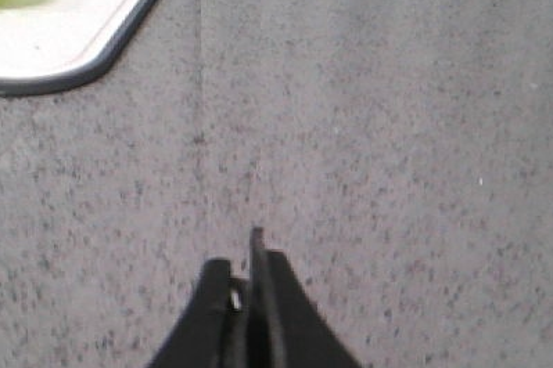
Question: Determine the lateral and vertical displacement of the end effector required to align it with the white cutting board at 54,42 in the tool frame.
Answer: left: 11.1 cm / down: 2.6 cm

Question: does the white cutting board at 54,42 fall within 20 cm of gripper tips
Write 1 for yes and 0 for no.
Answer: 0

